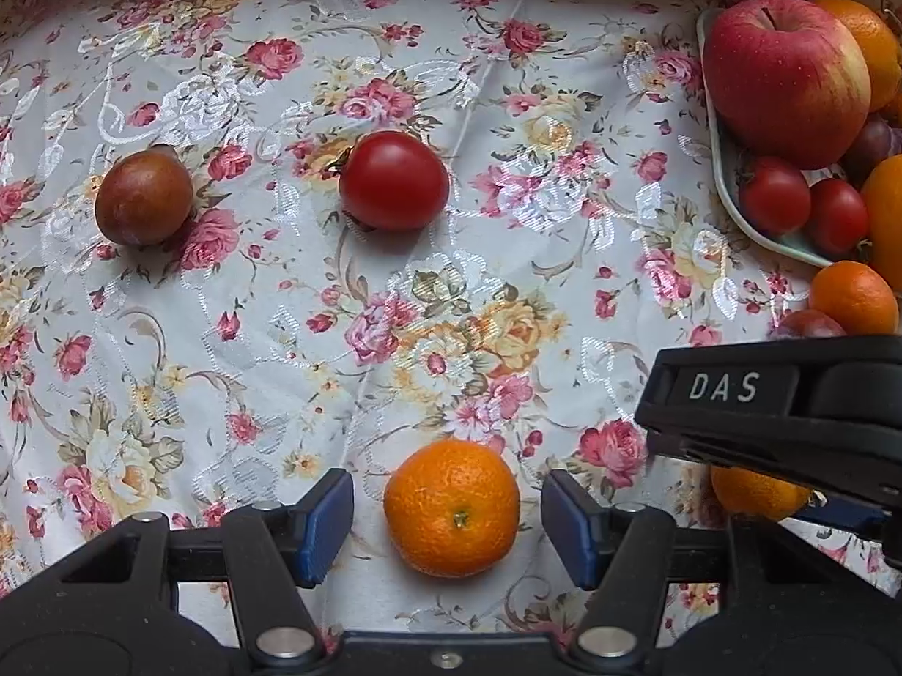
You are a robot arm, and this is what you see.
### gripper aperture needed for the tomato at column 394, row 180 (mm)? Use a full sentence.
The tomato at column 394, row 180 is approximately 36 mm in width.

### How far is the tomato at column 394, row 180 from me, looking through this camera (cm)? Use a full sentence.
From the lens, the tomato at column 394, row 180 is about 16.3 cm away.

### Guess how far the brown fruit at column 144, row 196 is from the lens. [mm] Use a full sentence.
The brown fruit at column 144, row 196 is at a depth of 150 mm.

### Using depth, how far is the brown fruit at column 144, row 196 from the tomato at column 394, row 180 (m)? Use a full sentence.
distance from the brown fruit at column 144, row 196 to the tomato at column 394, row 180 is roughly 0.081 m

